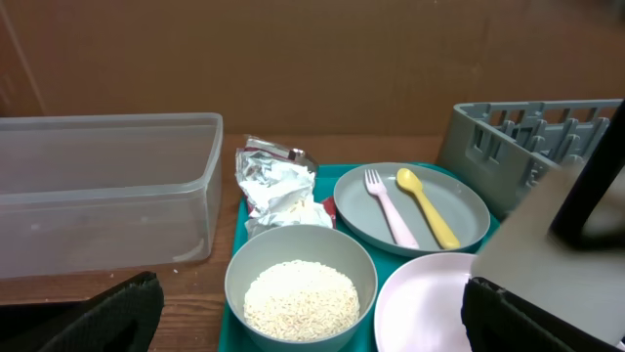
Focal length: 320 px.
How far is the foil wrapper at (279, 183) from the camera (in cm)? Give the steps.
Actual size ≈ 8.6 cm
Opposite edges: (243, 191), (314, 177)
Apparent size = sqrt((314 - 243)^2 + (191 - 177)^2) = 72 px
Distance from the camera = focal length * actual size / apparent size = 320 * 8.6 / 72 = 38.2 cm
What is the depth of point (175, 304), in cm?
27.9
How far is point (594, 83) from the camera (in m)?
0.606
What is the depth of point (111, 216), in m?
0.266
